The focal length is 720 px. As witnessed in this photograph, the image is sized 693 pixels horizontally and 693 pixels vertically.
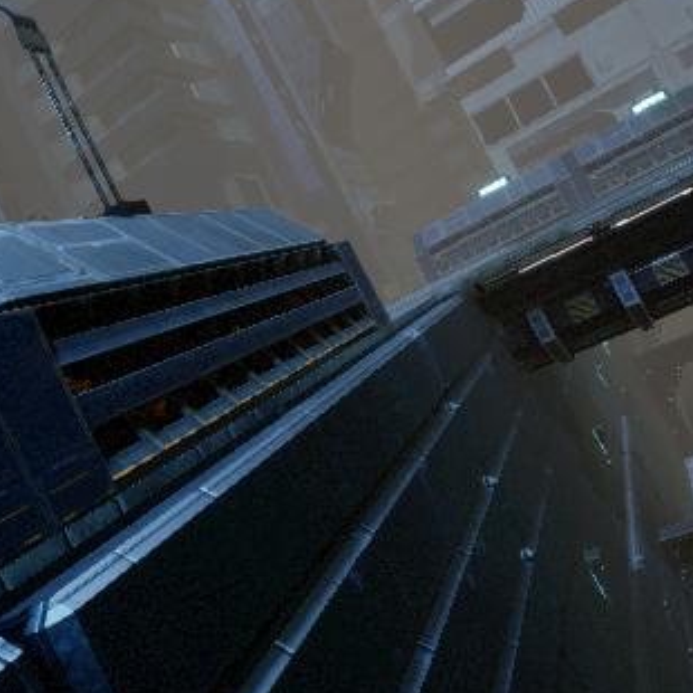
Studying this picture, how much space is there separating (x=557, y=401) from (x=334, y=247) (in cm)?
749

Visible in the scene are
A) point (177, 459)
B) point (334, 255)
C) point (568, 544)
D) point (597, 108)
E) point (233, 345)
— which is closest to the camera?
point (177, 459)

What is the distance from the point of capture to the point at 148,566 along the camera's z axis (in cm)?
338

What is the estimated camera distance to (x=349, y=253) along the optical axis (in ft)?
28.9

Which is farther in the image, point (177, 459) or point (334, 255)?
point (334, 255)

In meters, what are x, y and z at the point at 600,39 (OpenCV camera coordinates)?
(16.33, -20.02, 45.88)

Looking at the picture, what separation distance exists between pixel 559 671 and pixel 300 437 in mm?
5000

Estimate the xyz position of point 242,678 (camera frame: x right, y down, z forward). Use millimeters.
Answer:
(-551, 1703, 3830)

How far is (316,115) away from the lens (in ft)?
158

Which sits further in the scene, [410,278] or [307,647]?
[410,278]

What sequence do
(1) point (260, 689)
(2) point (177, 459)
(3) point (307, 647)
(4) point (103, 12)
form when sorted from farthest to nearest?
(4) point (103, 12) → (2) point (177, 459) → (3) point (307, 647) → (1) point (260, 689)

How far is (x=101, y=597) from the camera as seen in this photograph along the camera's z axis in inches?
122

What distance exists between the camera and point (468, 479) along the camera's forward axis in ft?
25.2

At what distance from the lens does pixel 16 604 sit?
126 inches

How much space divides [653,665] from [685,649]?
3.05 m

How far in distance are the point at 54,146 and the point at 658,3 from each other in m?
38.5

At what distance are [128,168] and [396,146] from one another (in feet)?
104

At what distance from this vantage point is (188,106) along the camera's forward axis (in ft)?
132

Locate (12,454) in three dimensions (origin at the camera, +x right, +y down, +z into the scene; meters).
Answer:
(-1.65, 0.52, 3.48)

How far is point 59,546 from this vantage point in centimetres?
351

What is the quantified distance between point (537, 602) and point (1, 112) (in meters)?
42.5

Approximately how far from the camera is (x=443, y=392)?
8221 millimetres

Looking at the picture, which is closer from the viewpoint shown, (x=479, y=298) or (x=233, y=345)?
(x=233, y=345)
